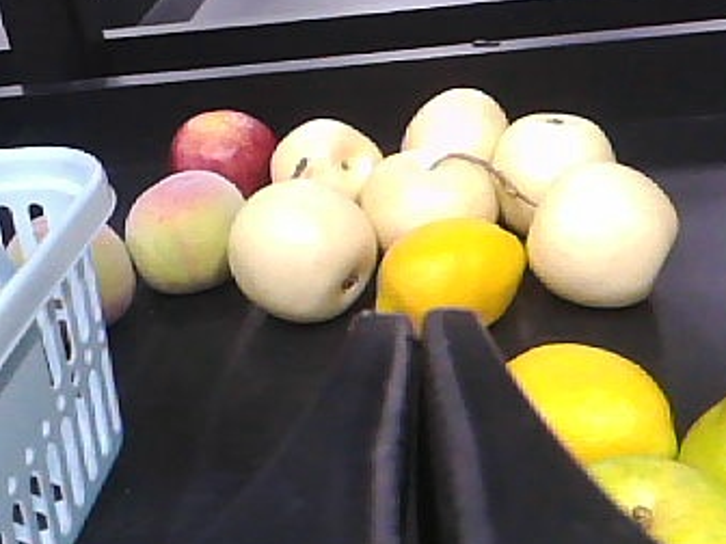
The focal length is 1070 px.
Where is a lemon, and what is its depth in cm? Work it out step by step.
Position in the image: (452, 264)
Opposite edges: (380, 273), (524, 269)
Size in pixels = √((524 − 380)² + (273 − 269)²) = 144 px
Actual size ≈ 8.0 cm
Depth = focal length × actual size ÷ size in pixels = 1070 × 8.0 ÷ 144 = 59.4 cm
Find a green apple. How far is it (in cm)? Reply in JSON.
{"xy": [688, 514], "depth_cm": 36.9}
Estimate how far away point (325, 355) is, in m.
0.594
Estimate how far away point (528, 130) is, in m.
0.670
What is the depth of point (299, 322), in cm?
62.5
